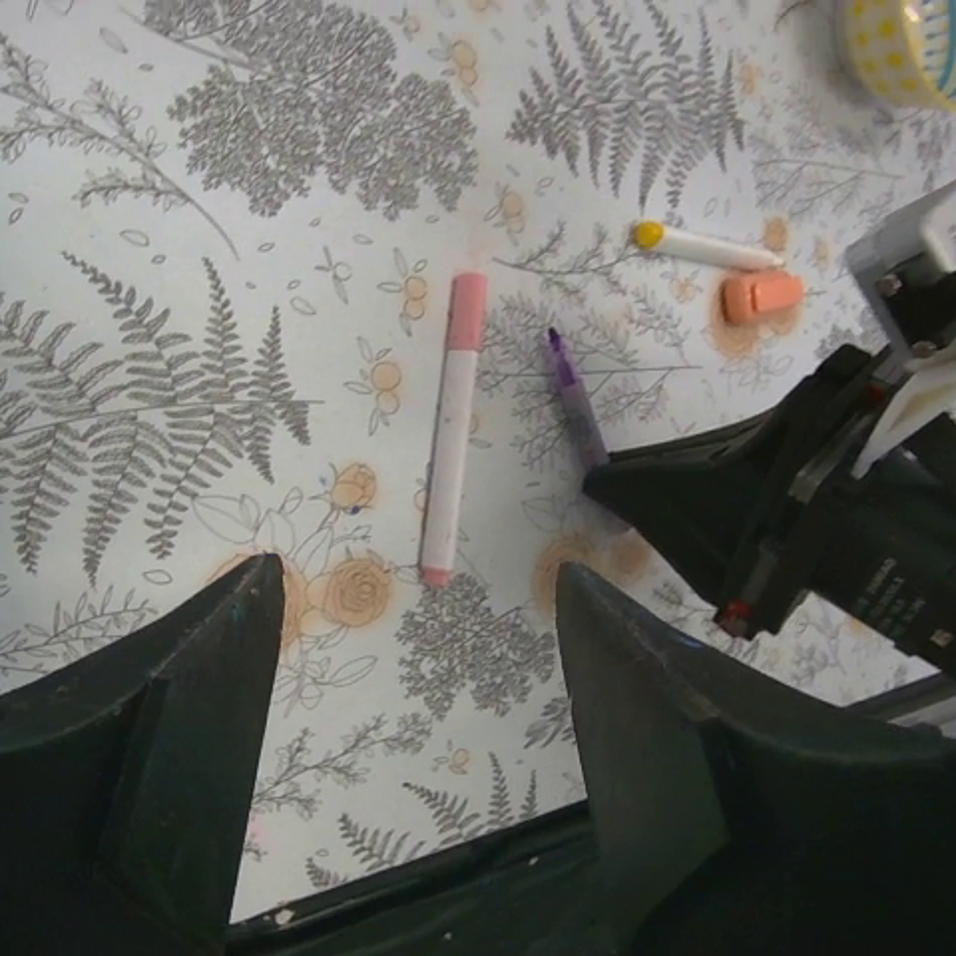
Suppose a toy car drives from the white pen seen at 654,238 straight to the photo's right side. Does it have to cross the middle of the photo?
no

If the white-pink pen seen at 469,283 stays put and the white pen seen at 654,238 is nudged so they touch, which way is the white pen seen at 654,238 nudged, right or left, as the camera sees it?
left

